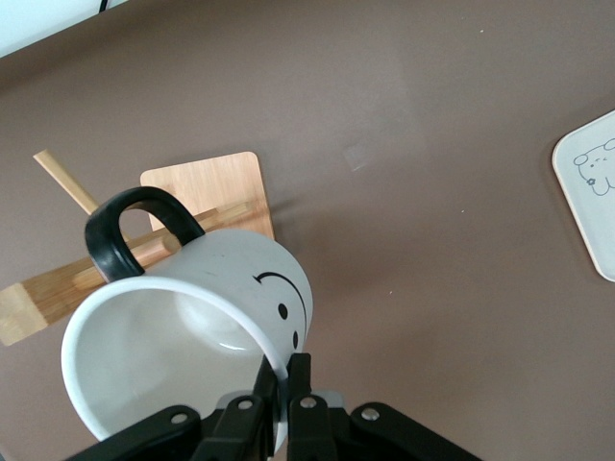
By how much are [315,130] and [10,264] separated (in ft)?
1.566

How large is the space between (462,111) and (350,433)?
0.466 m

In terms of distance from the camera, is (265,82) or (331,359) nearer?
(265,82)

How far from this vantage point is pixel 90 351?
15.1cm

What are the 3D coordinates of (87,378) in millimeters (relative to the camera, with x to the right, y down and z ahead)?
(-91, 59, 150)

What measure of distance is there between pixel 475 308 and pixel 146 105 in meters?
0.527

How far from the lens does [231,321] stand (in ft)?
0.741

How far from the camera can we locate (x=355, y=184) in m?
0.498

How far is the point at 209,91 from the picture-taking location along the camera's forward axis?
1.585 feet

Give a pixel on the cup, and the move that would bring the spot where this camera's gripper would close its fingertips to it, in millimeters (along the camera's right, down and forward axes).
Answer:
[193, 327], offset (-58, -8, 53)

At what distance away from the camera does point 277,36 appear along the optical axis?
1.539 feet

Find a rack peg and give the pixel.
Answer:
[143, 254]

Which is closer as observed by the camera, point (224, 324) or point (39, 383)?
point (224, 324)

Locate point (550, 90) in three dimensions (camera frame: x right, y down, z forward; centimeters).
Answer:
(30.5, -18.3, 46.9)

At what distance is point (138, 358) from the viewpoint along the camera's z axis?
0.580 ft

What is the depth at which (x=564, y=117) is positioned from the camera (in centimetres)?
47.4

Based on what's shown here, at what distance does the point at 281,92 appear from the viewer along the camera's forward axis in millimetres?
480

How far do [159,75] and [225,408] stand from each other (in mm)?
480

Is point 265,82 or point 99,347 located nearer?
point 99,347
